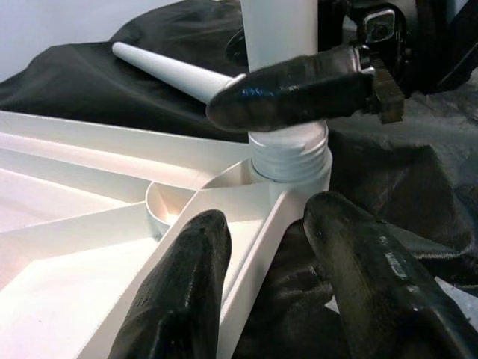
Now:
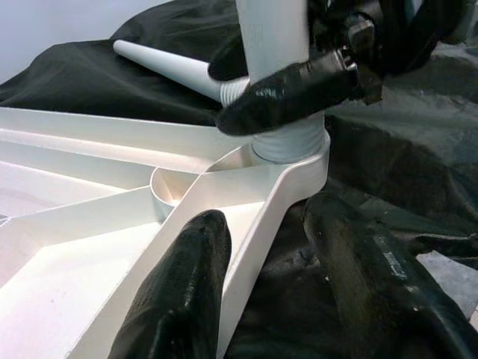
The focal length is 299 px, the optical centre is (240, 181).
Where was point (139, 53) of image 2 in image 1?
[138, 56]
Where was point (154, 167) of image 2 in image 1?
[150, 182]
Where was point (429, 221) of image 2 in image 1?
[433, 246]
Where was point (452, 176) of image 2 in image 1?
[457, 197]
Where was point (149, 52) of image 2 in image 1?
[148, 56]
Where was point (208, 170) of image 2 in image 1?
[205, 187]
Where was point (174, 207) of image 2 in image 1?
[170, 226]
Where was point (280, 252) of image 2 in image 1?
[278, 276]
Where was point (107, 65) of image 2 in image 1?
[105, 69]
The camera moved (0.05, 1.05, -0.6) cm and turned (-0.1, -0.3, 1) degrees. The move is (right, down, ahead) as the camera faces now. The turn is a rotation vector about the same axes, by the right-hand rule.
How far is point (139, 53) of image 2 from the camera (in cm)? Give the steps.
In image 1: (138, 56)
Lens distortion: small
Without the rotation = (138, 56) rotated by (0.1, 0.3, -1) degrees = (138, 57)
Shift in y = 57 − 53 = 4 px, too small to triangulate
Estimated depth ≈ 40.0 cm
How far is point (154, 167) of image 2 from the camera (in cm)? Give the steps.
In image 1: (150, 182)
Lens distortion: small
Without the rotation = (150, 182) rotated by (0.1, 0.3, -1) degrees = (152, 183)
Shift in y = 183 − 167 = 16 px
Pixels from centre = 183 − 181 = 2 px
Depth = (focal length × move down − pixels from centre × move ahead) ÷ shift = (299 × 1.05 − 2 × (-0.6)) ÷ 16 = (313.95 − (-1.2)) ÷ 16 = 315.15 ÷ 16 = 19.7 cm
